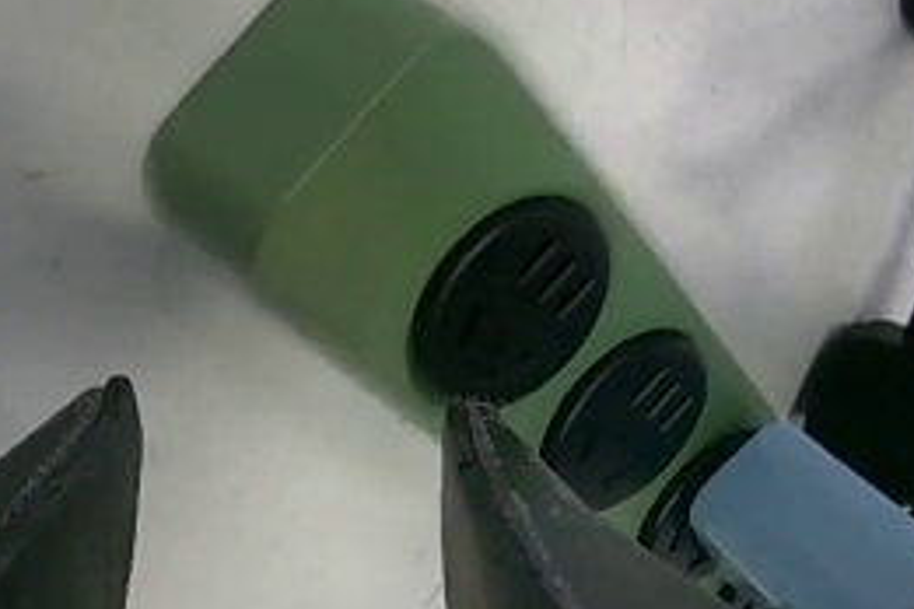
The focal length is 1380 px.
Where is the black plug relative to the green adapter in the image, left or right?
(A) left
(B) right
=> (B)
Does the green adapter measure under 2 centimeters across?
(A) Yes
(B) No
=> (B)
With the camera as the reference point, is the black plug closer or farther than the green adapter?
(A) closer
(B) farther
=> (B)
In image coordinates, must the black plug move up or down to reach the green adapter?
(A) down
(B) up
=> (B)
